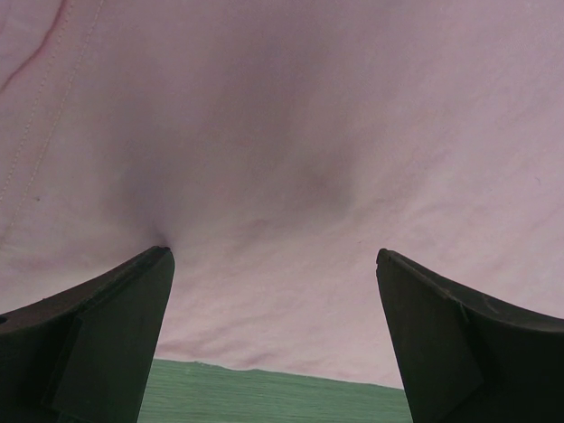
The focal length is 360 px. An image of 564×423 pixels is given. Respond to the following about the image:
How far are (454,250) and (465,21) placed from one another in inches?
4.78

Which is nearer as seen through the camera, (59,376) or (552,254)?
(59,376)

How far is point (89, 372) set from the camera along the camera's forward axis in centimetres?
8.3

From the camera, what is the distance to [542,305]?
26.2 cm

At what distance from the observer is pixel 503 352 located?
6.6cm

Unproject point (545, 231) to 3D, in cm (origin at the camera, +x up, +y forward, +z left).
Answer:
(-1.3, 21.7, -16.3)

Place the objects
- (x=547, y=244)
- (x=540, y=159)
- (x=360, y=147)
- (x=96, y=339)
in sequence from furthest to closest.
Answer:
1. (x=547, y=244)
2. (x=540, y=159)
3. (x=360, y=147)
4. (x=96, y=339)

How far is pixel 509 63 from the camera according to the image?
15.0cm

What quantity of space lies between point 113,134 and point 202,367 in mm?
140

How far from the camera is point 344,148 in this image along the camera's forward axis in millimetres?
151

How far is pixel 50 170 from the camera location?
126 millimetres

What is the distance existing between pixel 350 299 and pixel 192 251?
0.316 ft

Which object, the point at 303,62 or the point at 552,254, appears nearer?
the point at 303,62

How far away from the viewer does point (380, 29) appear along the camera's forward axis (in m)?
0.129

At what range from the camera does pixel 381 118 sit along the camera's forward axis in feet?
0.487

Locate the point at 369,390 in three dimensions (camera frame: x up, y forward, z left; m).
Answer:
(-0.134, 0.262, -0.065)

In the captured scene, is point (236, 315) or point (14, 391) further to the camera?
point (236, 315)

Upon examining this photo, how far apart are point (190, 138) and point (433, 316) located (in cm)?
10.1

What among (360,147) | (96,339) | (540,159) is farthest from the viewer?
(540,159)

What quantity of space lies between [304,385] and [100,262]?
0.158 m

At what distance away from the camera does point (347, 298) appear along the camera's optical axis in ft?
0.663

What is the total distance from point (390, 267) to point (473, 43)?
9.6 cm

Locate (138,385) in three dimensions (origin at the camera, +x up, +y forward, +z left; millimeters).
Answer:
(-56, 112, 46)
